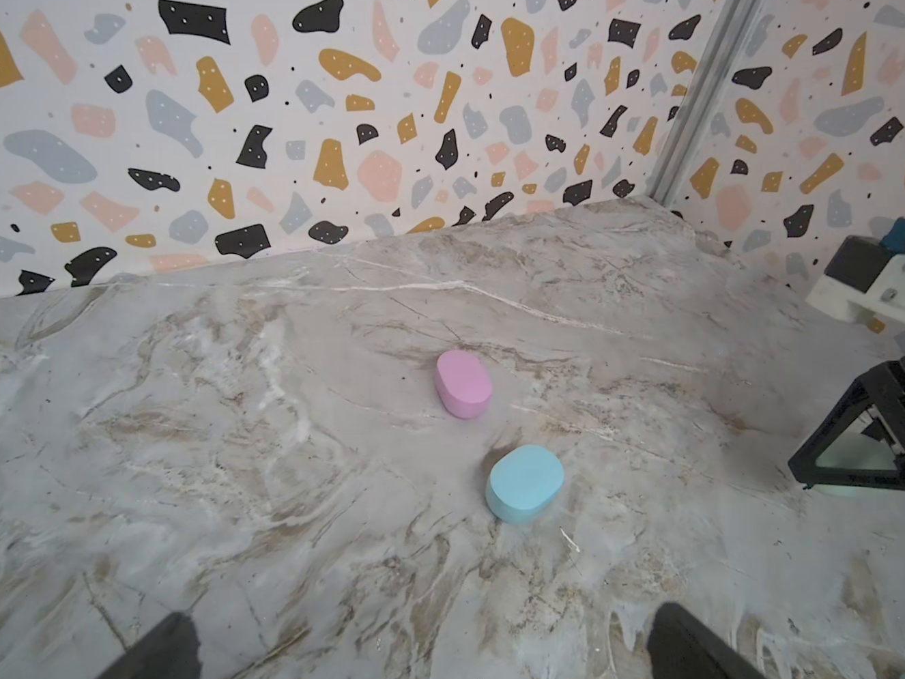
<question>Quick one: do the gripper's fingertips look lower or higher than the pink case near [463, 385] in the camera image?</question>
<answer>lower</answer>
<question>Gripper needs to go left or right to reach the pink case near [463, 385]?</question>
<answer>right</answer>
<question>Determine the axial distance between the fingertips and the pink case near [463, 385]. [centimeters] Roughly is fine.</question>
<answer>27</answer>
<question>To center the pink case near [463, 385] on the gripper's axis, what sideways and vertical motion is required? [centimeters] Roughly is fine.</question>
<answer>right: 4, down: 9</answer>
